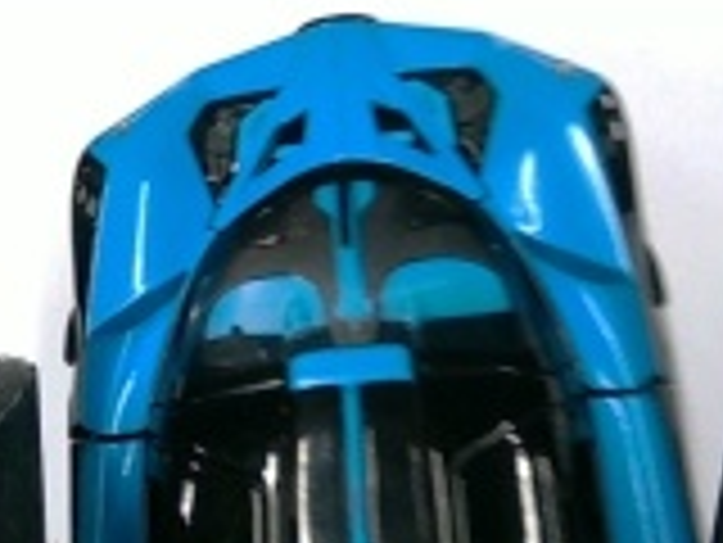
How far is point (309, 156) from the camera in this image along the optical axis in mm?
121

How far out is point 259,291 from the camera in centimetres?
11.1

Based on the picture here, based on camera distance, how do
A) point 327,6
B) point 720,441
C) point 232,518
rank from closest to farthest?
point 232,518
point 720,441
point 327,6

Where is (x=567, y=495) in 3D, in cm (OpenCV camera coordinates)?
(1.9, 2.1, 9.3)

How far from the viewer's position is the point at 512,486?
0.289ft

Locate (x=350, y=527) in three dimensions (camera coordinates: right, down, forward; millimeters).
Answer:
(-1, 23, 88)

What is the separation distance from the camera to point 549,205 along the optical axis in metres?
0.11

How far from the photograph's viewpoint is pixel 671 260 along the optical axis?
0.14m

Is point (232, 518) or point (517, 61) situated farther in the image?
point (517, 61)

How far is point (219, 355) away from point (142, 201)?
0.03m

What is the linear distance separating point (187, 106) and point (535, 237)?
49 millimetres

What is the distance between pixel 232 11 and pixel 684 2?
2.77 inches

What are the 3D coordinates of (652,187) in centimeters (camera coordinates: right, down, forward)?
(4.0, -1.1, 14.0)

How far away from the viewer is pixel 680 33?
0.15 m

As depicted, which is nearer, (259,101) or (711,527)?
(711,527)

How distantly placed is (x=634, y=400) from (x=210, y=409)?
0.143 feet

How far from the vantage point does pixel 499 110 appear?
123 mm

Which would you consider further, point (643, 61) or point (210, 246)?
point (643, 61)

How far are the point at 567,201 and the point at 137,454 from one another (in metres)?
0.06

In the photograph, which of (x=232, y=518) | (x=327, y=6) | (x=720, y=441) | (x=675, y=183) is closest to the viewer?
(x=232, y=518)

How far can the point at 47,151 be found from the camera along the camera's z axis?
15.6cm

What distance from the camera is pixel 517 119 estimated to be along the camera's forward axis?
0.397ft
